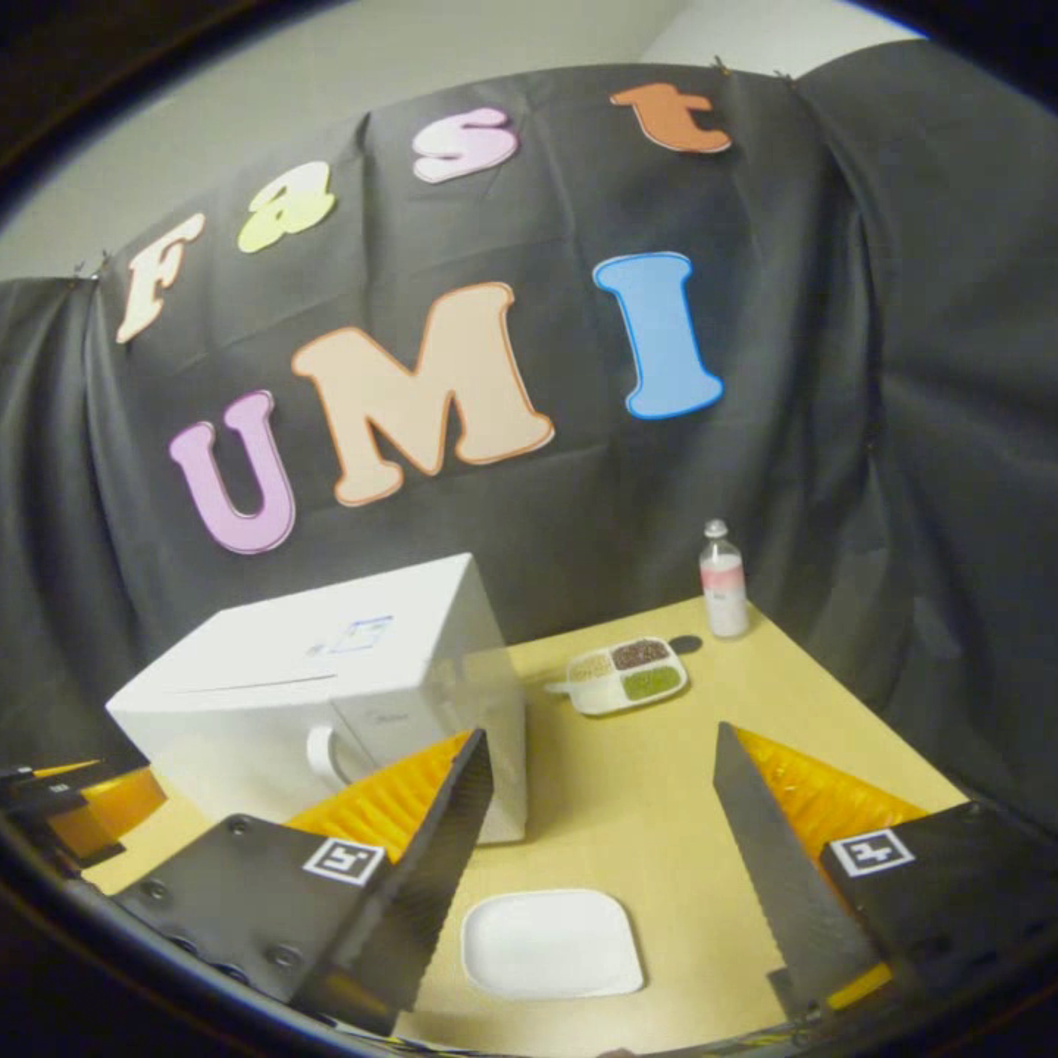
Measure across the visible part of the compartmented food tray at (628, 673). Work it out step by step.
Actual size ≈ 16.5 cm
Edges: (565, 694), (681, 660)
Size in pixels = √((681 - 565)² + (694 - 660)²) = 121 px
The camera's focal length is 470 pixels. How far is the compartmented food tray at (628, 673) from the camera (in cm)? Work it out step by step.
Depth = focal length × actual size / size in pixels = 470 × 16.5 / 121 = 64.1 cm
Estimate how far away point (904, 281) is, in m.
0.54
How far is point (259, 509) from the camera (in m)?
0.66
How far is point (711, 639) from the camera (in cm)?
66.2
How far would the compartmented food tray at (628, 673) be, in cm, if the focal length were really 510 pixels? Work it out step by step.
Depth = focal length × actual size / size in pixels = 510 × 16.5 / 121 = 69.5 cm
